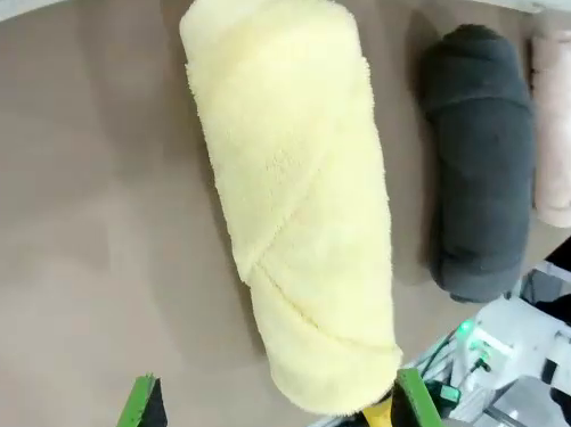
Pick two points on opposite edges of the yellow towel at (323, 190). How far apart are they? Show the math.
Physical size ≈ 8.1 cm
Opposite edges: (223, 216), (384, 175)
Size in pixels = sqrt((384 - 223)^2 + (216 - 175)^2) = 166 px
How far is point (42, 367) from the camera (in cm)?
19.6
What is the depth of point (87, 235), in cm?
19.0
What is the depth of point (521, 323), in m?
0.62
